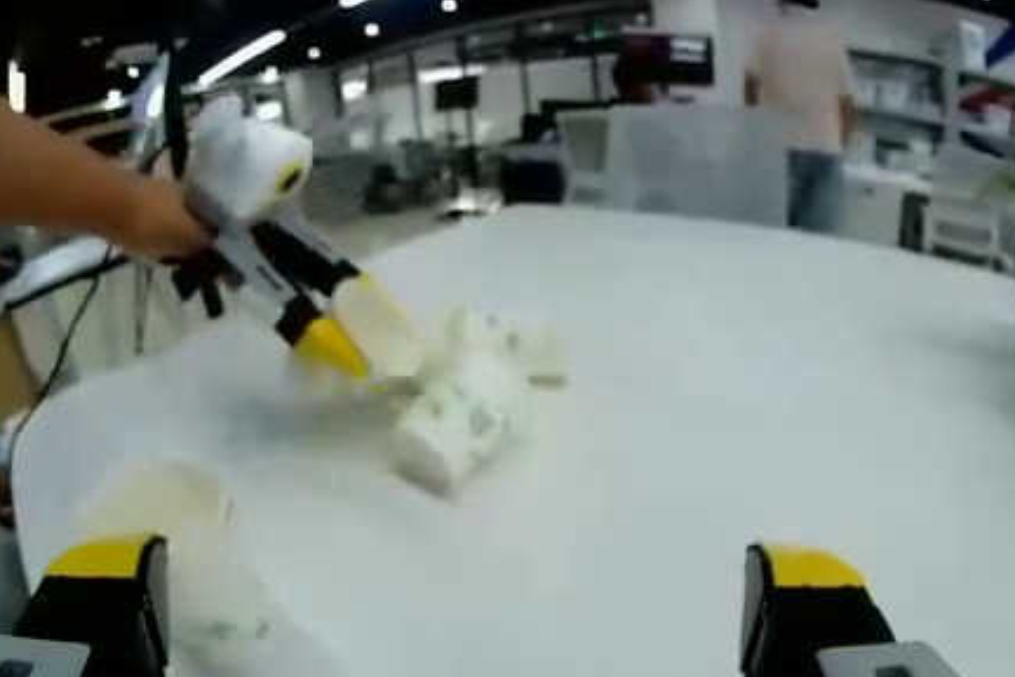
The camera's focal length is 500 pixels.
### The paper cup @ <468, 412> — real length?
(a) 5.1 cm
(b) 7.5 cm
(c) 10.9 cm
(c) 10.9 cm

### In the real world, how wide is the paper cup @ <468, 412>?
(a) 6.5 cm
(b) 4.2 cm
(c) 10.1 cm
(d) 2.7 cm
(a) 6.5 cm

